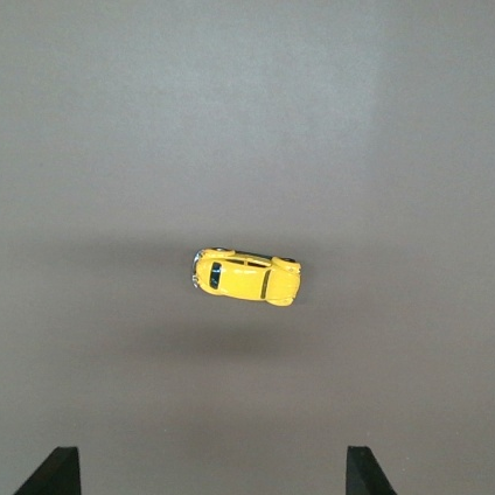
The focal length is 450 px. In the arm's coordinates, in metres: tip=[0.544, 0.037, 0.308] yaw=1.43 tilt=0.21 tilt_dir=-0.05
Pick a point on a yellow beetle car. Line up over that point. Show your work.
Yellow beetle car: pixel (243, 274)
Spot straight below the gripper: (225, 262)
Gap right in the image ≈ 0.017 m
Gap up in the image ≈ -0.012 m
Image right, in the arm's axes = (cos(yaw), sin(yaw)) = (cos(1.43), sin(1.43)) = (0.140, 0.990)
Image up, in the arm's axes = (-sin(yaw), cos(yaw)) = (-0.990, 0.140)
Move = gap right × image right + gap up × image up = 0.017 × (0.140, 0.990) + (-0.012) × (-0.990, 0.140) = (0.014, 0.015) m
Target = tip + move = (0.544, 0.037) + (0.014, 0.015) = (0.558, 0.052) m
Length of the move = √(0.014² + 0.015²) = 0.021 m
Lined up already (within 0.02 m)? 0.021 ≥ 0.02, so no
